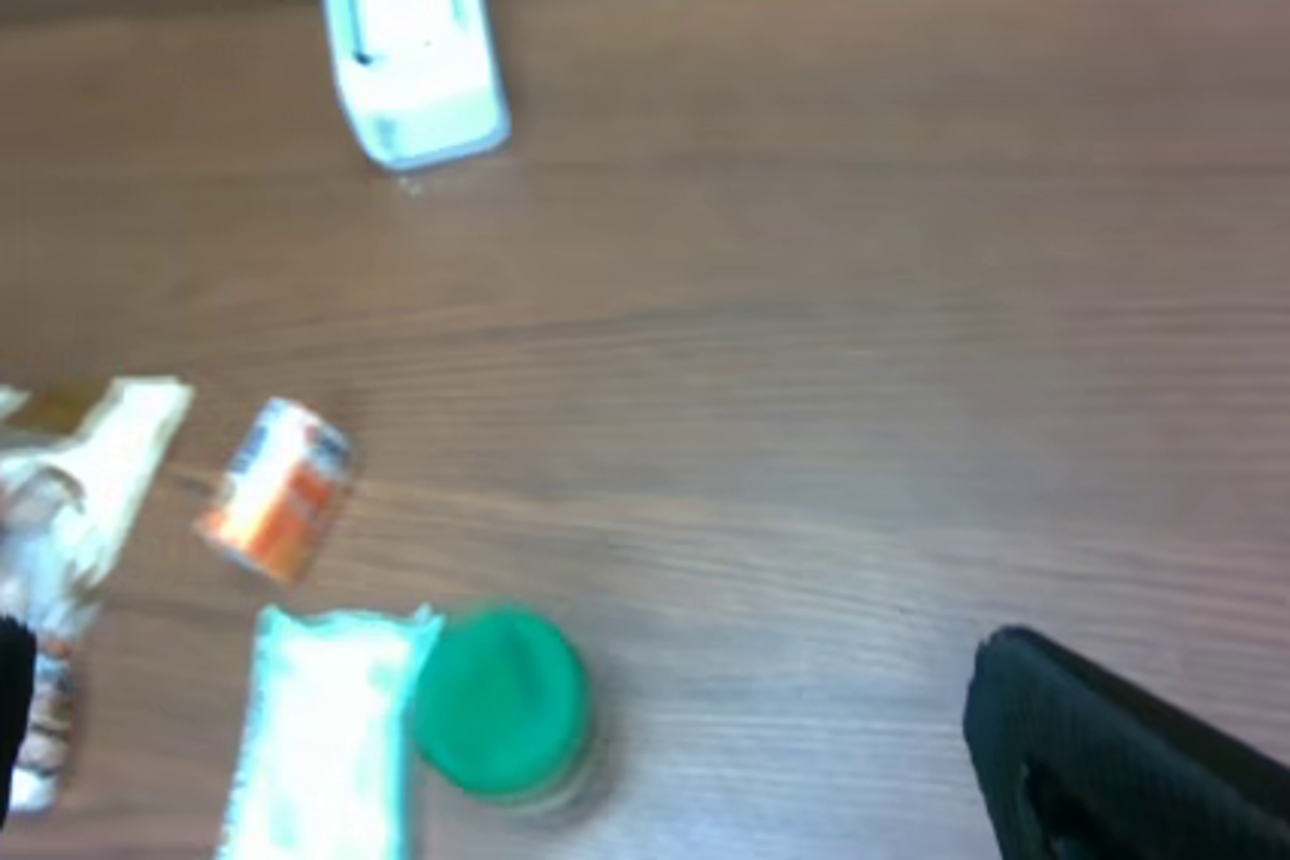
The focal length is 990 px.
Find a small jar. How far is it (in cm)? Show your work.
Location: (501, 697)
Edges: (409, 727), (592, 699)
Size in the image = sqrt((592 - 409)^2 + (727 - 699)^2) = 185 px
Actual size: about 6.6 cm
Distance = focal length * actual size / size in the image = 990 * 6.6 / 185 = 35.3 cm
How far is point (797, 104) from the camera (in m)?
0.573
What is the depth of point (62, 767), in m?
0.461
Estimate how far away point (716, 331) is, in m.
0.504
